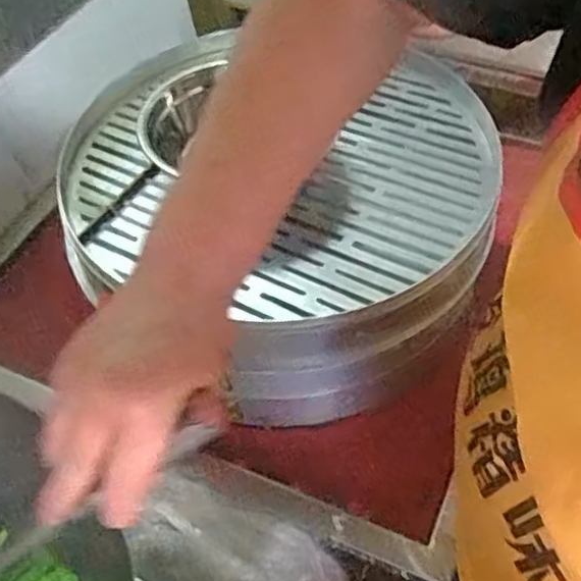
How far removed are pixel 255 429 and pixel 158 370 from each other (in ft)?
1.201

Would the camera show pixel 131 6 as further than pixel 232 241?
Yes

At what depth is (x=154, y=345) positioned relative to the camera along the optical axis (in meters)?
0.361

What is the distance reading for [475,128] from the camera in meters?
0.758

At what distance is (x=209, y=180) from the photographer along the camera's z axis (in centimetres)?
38.0

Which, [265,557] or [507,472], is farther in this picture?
[265,557]

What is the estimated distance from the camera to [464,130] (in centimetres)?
75.9

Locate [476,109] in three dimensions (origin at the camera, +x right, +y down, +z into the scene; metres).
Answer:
(0.201, -0.195, 0.764)

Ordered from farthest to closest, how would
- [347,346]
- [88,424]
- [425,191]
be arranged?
[425,191] > [347,346] > [88,424]

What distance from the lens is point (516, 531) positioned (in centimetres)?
35.6

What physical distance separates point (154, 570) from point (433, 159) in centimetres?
47.8

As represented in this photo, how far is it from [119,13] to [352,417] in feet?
2.119

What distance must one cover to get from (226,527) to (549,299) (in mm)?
464

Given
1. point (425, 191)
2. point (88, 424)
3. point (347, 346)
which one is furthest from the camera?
point (425, 191)

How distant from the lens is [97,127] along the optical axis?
30.18 inches

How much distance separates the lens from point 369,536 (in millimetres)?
625

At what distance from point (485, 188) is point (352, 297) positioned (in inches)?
7.85

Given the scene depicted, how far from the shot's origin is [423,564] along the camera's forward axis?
60.9 centimetres

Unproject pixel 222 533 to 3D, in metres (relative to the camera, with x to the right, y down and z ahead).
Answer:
(-0.061, 0.218, 0.640)

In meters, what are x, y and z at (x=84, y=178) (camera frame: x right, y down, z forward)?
(-0.211, -0.114, 0.730)

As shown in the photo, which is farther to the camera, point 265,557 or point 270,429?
point 270,429

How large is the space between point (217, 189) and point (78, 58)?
661 millimetres

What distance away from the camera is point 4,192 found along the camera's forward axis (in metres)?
0.847
